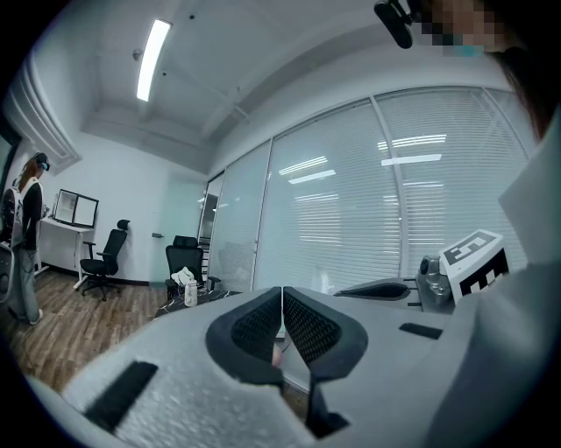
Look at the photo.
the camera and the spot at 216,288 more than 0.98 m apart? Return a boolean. True
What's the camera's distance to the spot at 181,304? Around 0.64 m.
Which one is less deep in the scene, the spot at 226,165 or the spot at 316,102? Pretty sure it's the spot at 316,102.
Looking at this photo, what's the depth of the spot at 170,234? 2.18 m from the camera.
